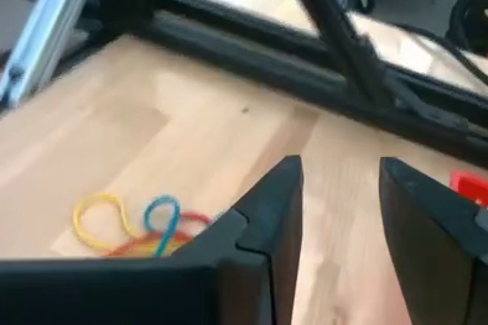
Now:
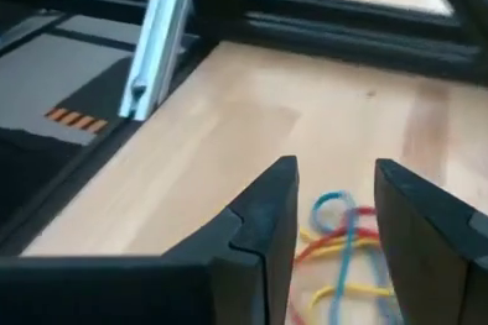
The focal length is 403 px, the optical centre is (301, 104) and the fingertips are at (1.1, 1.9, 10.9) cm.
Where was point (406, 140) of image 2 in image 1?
[260, 158]
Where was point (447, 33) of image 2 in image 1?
[323, 60]
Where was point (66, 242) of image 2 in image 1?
out of view
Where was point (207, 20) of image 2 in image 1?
[111, 12]
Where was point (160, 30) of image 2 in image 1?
[49, 18]
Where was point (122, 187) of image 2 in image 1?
out of view
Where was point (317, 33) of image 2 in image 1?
[211, 44]
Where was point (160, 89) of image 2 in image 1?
[42, 74]
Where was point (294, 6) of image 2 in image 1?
[200, 12]
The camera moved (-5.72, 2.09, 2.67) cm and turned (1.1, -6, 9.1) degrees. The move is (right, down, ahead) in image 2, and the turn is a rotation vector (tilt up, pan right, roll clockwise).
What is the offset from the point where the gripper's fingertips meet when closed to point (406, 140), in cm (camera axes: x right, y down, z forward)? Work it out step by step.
In image 1: (260, 158)
Lens distortion: small
Without the rotation = (260, 158) rotated by (-1.1, 6, -9.1) degrees = (312, 168)
Shift in x = 312 - 406 = -94 px
Pixels from centre = 312 - 301 = 11 px
Depth = (focal length * move right - pixels from centre * move ahead) / shift = (403 * (-5.72) - 11 * 2.67) / (-94) = (-2305.16 - 29.37) / (-94) = -2334.53 / (-94) = 24.8 cm
Right of the camera = (x - centre x) * depth / focal length = (406 - 301) * 24.8 / 403 = 6.5 cm
Down from the camera = (y - centre y) * depth / focal length = (140 - 104) * 24.8 / 403 = 2.2 cm
From the fingertips = (right, down, depth) - fingertips = (6.5, 2.2, 24.8) - (1.1, 1.9, 10.9) = (5.4, 0.3, 13.9) cm
Between the fingers? no
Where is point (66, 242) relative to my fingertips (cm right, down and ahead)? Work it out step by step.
In image 1: out of view, so can't triangulate
Depth: about 18.5 cm
Right of the camera = (x - centre x) * depth / focal length = (66 - 301) * 18.5 / 403 = -10.8 cm
Down from the camera = (y - centre y) * depth / focal length = (242 - 104) * 18.5 / 403 = 6.3 cm
From the fingertips = (right, down, depth) - fingertips = (-10.8, 6.3, 18.5) - (1.1, 1.9, 10.9) = (-11.9, 4.4, 7.6) cm
Between the fingers? no
